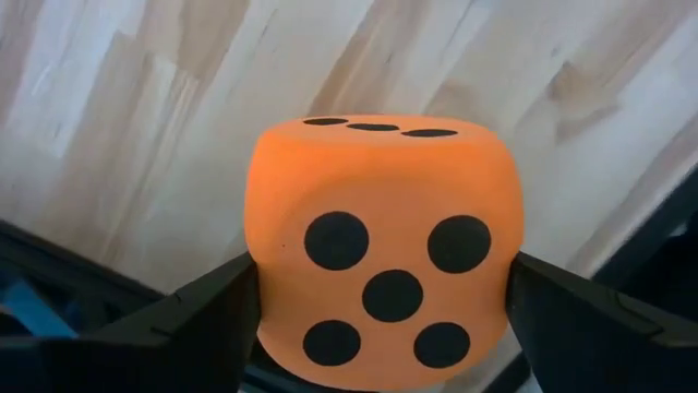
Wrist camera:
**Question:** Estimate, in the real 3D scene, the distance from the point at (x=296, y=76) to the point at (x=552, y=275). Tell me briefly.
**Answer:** The distance from the point at (x=296, y=76) to the point at (x=552, y=275) is 5.1in.

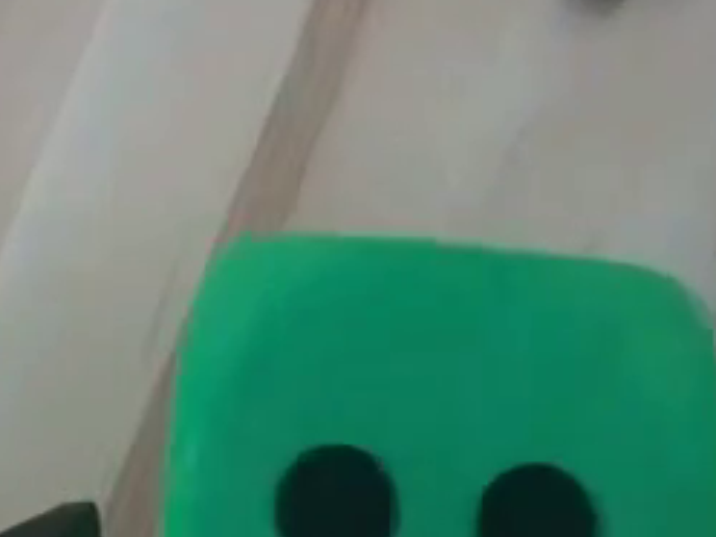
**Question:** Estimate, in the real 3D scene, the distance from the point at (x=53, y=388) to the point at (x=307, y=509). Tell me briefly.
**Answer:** The distance from the point at (x=53, y=388) to the point at (x=307, y=509) is 4.0in.

